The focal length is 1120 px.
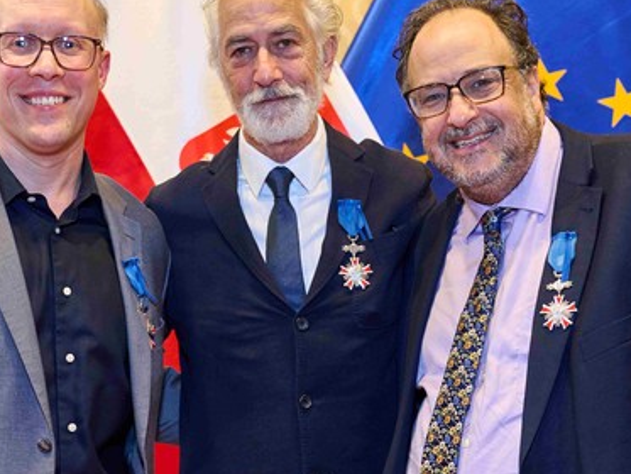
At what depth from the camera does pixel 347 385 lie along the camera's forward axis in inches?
86.7

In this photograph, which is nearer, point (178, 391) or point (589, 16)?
point (178, 391)

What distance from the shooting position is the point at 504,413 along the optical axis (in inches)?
74.8

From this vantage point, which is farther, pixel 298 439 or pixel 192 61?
pixel 192 61

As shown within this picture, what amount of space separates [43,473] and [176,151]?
1332mm

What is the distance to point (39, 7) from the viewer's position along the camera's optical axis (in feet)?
7.09

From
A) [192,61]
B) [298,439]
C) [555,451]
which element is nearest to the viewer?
[555,451]

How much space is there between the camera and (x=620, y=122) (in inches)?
124

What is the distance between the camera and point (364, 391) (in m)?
2.21

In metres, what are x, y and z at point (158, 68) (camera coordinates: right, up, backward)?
(-0.43, 0.46, -3.09)

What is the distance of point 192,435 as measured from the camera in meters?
2.29

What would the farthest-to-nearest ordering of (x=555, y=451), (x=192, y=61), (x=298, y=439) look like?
(x=192, y=61), (x=298, y=439), (x=555, y=451)

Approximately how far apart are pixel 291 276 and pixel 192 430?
0.38 meters

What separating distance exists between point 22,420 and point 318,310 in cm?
62

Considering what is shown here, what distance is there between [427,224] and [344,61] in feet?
3.27

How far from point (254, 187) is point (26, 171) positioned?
1.58 feet

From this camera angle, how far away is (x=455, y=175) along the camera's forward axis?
209 cm

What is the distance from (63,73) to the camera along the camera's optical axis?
84.2 inches

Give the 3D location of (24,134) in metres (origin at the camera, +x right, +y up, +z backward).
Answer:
(-0.55, 0.19, -2.10)

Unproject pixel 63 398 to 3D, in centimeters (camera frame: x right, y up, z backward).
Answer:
(-46, -29, -202)

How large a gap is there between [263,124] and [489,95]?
0.50 meters

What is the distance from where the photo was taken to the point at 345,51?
11.1 ft

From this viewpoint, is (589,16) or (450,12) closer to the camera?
(450,12)
